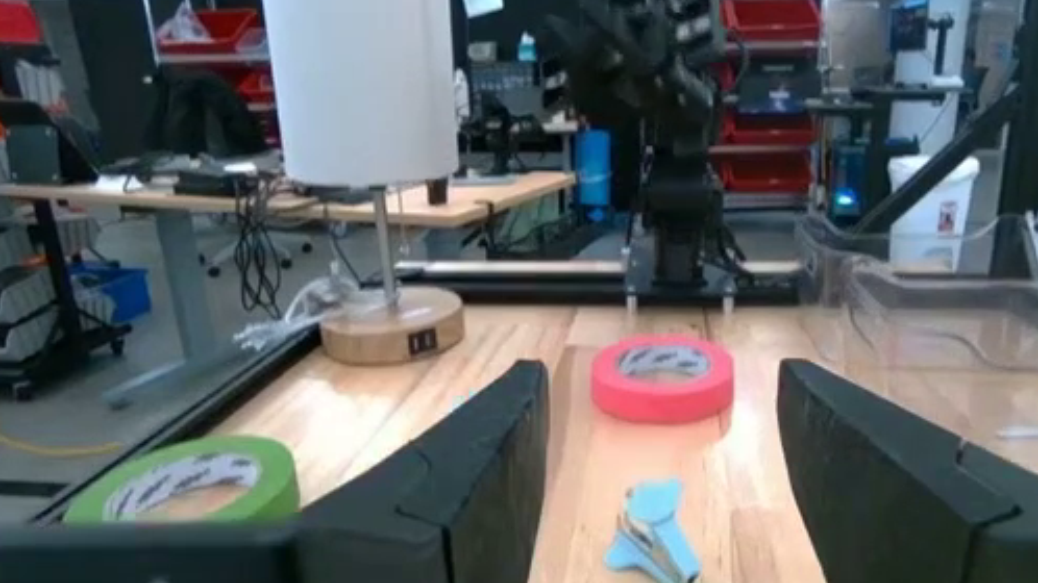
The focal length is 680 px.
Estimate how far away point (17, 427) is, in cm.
245.6
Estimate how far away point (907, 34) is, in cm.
430.1
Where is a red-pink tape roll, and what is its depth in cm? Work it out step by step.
Location: (647, 402)
Edge pixels: (592, 379), (732, 379)
Span in pixels = 732 - 592 = 140 px
True span: about 11.0 cm
Depth = focal length * true span / span in pixels = 680 * 11.0 / 140 = 53.4 cm
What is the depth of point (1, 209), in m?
2.532
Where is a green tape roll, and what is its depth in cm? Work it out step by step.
Location: (249, 461)
Edge pixels: (100, 479), (294, 477)
Span in pixels = sqrt((294 - 100)^2 + (479 - 477)^2) = 194 px
True span: about 12.2 cm
Depth = focal length * true span / span in pixels = 680 * 12.2 / 194 = 42.8 cm
